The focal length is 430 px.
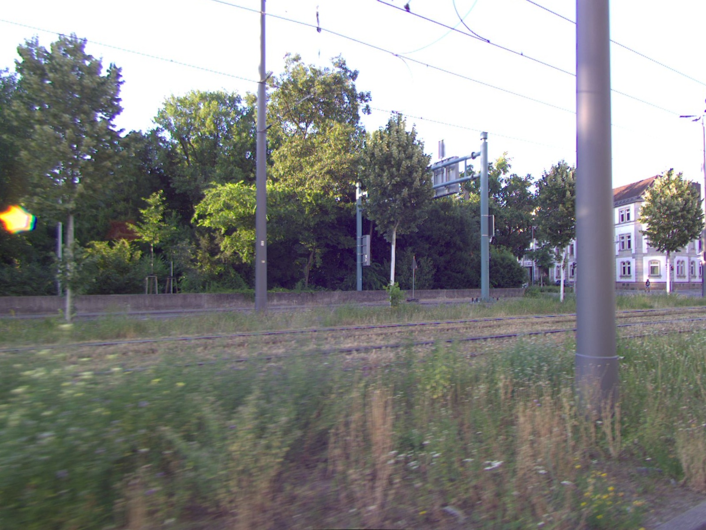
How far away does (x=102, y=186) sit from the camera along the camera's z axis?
11.5m

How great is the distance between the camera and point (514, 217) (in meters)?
55.5

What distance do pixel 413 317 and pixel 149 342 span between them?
7640mm

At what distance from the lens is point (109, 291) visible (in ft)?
69.4

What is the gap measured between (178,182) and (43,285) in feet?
65.6

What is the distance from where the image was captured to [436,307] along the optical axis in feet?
49.7

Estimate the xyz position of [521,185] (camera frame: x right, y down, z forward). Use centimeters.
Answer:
(2196, -995, 5623)

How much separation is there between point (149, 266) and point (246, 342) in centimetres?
2425

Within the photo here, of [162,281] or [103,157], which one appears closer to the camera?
[103,157]

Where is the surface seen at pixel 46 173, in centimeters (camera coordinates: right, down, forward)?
(-745, -214, 1079)

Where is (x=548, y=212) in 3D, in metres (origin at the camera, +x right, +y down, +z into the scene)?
(9.79, -2.50, 21.50)

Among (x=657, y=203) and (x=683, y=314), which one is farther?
(x=657, y=203)

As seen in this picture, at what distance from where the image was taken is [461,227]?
3391 centimetres

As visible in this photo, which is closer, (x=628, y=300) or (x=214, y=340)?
(x=214, y=340)

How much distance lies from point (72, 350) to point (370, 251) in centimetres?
2791

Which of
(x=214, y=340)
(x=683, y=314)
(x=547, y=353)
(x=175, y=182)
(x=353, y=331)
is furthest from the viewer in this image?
(x=175, y=182)

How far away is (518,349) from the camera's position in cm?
510

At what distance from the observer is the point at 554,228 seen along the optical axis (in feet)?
70.3

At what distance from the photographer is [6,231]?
2037 centimetres

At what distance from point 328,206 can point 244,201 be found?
5.31 metres

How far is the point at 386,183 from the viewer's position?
49.4ft

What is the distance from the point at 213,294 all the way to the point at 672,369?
70.4ft

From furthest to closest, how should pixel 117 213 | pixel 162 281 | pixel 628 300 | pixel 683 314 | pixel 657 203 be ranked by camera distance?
pixel 117 213, pixel 162 281, pixel 657 203, pixel 628 300, pixel 683 314
